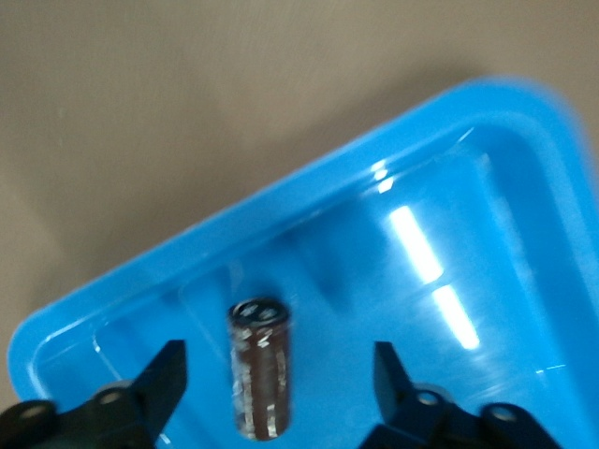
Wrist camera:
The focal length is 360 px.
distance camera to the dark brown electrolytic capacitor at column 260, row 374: 16.8 centimeters.
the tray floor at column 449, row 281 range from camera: 17.3 centimeters.
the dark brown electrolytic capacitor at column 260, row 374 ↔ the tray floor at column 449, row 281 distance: 10.0 centimeters.
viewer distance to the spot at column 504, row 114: 12.7 centimeters.
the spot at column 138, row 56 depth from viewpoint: 15.5 centimeters.
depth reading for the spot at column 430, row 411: 10.2 centimeters.
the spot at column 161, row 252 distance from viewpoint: 14.3 centimeters.
